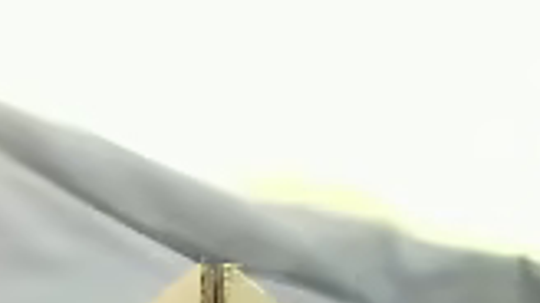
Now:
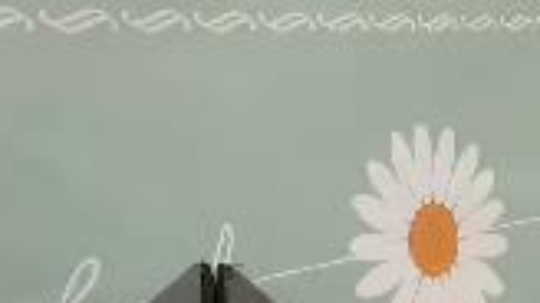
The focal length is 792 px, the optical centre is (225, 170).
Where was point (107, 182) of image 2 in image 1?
out of view
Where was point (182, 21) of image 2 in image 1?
out of view
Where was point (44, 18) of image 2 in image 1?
out of view
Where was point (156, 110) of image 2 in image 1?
out of view
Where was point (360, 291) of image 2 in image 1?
out of view
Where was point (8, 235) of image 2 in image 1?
out of view
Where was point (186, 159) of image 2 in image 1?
out of view
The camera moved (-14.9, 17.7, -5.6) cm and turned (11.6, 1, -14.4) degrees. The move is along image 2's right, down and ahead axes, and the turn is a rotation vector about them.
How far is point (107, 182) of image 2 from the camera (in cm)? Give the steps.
Same point in image 1: out of view, so can't triangulate
Estimated depth ≈ 31.8 cm
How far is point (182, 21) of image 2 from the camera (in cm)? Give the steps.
Same point in image 1: out of view, so can't triangulate
Estimated depth ≈ 34.2 cm
